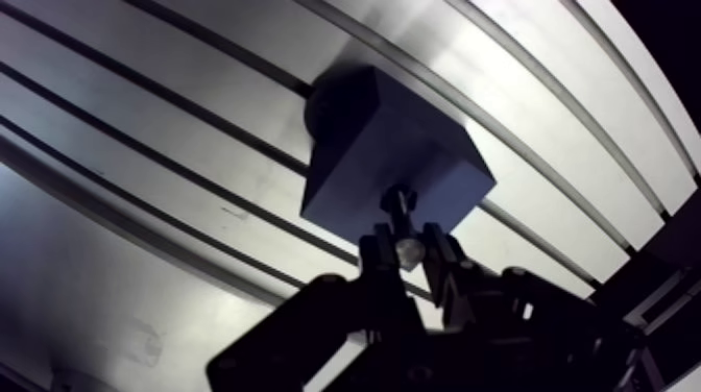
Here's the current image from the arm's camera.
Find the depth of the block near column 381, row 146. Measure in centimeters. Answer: 18.5 centimeters
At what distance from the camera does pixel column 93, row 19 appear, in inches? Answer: 8.4 inches
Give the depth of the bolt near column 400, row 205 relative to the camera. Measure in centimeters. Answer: 18.8 centimeters
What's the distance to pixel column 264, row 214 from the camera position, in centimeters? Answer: 30.2 centimeters
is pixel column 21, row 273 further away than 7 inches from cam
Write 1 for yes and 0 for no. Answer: 1
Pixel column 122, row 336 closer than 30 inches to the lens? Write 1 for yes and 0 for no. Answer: 1
